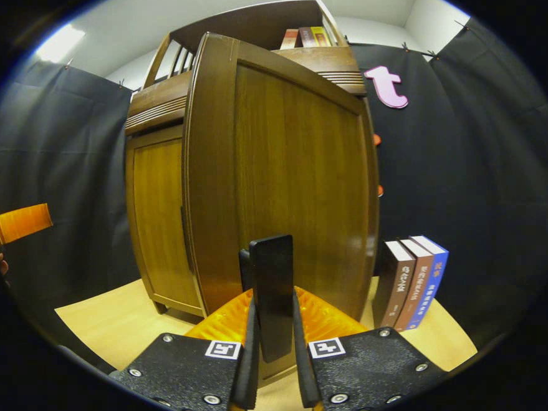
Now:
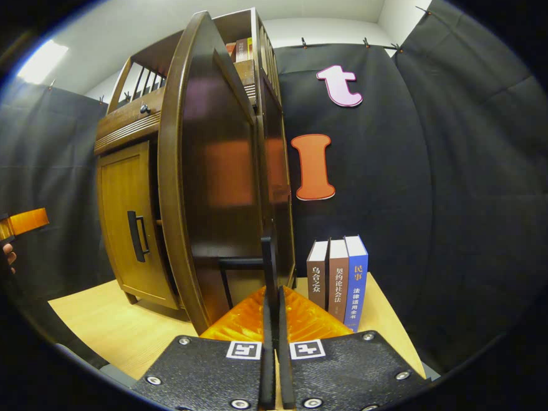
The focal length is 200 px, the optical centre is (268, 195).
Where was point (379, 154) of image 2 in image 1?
[424, 157]
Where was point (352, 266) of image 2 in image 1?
[434, 264]
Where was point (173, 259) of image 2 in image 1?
on the gripper
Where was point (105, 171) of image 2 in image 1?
[140, 154]
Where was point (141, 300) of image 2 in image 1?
[171, 310]
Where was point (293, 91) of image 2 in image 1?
hidden
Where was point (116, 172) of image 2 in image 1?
[157, 155]
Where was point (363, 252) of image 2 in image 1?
[442, 250]
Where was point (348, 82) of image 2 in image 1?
[394, 83]
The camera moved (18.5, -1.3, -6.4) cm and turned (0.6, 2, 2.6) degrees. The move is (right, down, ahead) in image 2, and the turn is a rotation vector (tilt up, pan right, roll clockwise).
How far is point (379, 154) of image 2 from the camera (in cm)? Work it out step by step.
Same point in image 1: (424, 157)
Lens distortion: too large to triangulate
Estimated depth: about 80.9 cm
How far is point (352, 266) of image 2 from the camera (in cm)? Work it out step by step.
Same point in image 1: (434, 264)
Lens distortion: too large to triangulate
Estimated depth: about 37.5 cm
